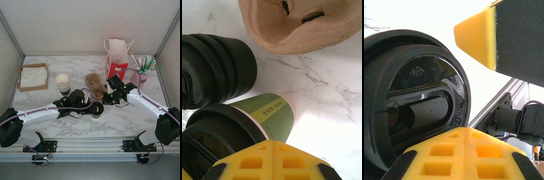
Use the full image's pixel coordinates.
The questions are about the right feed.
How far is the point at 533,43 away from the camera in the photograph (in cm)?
7.4

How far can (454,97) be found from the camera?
9.8 centimetres

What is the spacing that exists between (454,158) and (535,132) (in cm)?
29.7

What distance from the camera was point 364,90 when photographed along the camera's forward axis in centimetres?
6.3

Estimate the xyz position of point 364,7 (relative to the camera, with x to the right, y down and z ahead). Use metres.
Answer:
(-0.096, -0.088, 0.163)

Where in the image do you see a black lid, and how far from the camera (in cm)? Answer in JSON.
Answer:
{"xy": [406, 105], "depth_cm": 7.3}

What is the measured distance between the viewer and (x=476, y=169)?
54mm

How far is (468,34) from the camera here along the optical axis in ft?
0.30

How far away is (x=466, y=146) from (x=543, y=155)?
4.215ft

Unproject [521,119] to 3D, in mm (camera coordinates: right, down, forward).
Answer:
(158, 69, 339)

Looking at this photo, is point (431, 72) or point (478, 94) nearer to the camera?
point (431, 72)

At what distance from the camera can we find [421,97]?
7.9 centimetres

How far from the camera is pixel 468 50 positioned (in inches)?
3.87

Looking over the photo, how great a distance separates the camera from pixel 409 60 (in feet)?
0.24

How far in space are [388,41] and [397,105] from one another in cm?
3.3

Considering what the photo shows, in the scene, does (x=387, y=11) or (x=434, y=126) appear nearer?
(x=434, y=126)

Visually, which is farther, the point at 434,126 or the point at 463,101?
the point at 463,101
